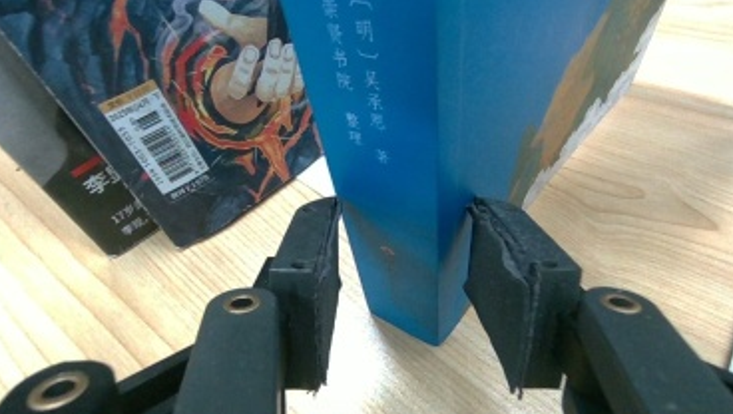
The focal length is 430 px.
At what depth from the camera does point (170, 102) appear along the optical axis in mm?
155

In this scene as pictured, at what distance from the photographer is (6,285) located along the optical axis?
18.4 centimetres

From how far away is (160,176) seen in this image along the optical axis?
16.3 cm

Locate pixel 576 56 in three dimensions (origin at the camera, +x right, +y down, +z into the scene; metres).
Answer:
(0.063, -0.045, 0.127)

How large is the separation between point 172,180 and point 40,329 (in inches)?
3.03

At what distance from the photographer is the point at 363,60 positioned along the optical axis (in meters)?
0.07

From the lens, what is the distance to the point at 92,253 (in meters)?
0.19

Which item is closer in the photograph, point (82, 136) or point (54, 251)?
point (82, 136)

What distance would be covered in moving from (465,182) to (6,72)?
0.15 m

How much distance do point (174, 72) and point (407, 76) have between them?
0.11 m

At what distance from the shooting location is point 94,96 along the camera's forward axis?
0.462 ft

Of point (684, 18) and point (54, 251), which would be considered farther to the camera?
point (684, 18)

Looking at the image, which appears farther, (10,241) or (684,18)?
(684,18)

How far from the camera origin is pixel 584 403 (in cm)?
6.6

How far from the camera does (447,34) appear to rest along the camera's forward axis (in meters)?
0.06

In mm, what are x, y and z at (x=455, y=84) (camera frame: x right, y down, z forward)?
(14, -19, 67)

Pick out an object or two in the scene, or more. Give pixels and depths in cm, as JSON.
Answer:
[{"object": "blue book", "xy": [447, 116], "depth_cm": 6.5}]

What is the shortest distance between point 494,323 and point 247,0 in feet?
0.47
